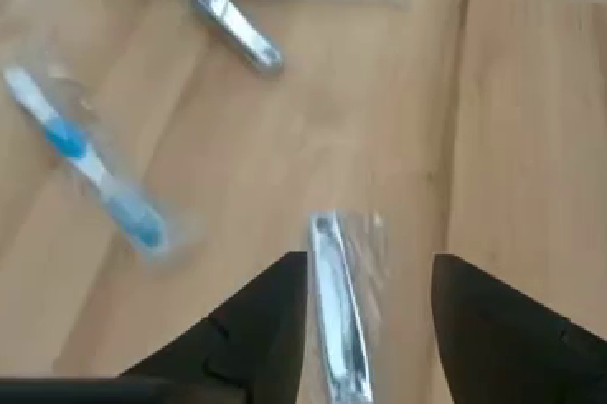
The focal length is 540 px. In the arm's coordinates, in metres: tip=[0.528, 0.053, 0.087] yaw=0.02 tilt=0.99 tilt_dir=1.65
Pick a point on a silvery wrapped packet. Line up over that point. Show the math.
Silvery wrapped packet: pixel (337, 319)
Going straight down, the gripper lands at: (382, 395)
Gap right in the picture ≈ -0.016 m
Gap up in the picture ≈ 0.024 m
Picture right, in the arm's axes = (cos(yaw), sin(yaw)) = (cos(0.02), sin(0.02)) = (1.000, 0.020)
Picture up, in the arm's axes = (-sin(yaw), cos(yaw)) = (-0.020, 1.000)
Move = gap right · picture right + gap up · picture up = -0.016 · (1.000, 0.020) + 0.024 · (-0.020, 1.000) = (-0.016, 0.024) m
Target = tip + move = (0.528, 0.053) + (-0.016, 0.024) = (0.512, 0.077) m
Distance to move = √((-0.016)² + 0.024²) = 0.029 m
Lined up already (within 0.02 m)? 0.029 ≥ 0.02, so no
